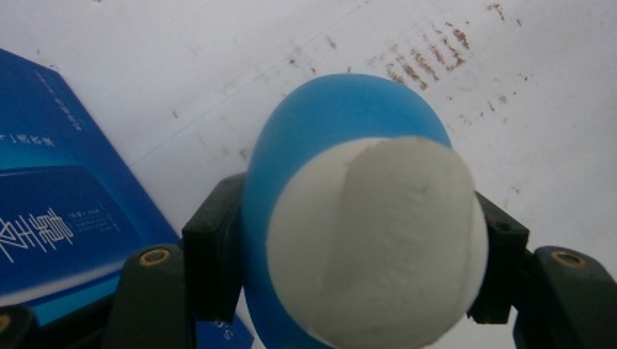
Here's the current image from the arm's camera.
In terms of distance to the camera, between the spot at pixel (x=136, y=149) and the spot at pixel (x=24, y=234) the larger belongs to the spot at pixel (x=136, y=149).
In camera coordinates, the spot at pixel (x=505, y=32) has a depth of 23 cm.
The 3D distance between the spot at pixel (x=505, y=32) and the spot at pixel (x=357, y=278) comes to 25 cm.
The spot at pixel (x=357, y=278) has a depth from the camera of 6 cm.
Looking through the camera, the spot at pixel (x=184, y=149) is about 23 cm away.
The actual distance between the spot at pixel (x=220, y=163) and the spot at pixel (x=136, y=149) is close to 6 cm.
